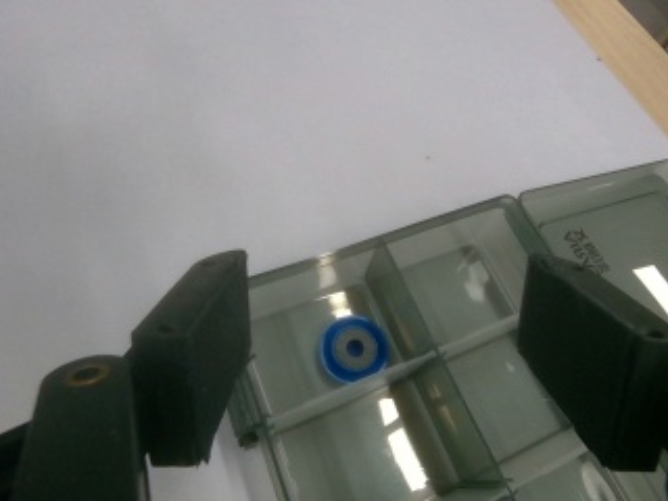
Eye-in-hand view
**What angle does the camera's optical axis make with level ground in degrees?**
62°.

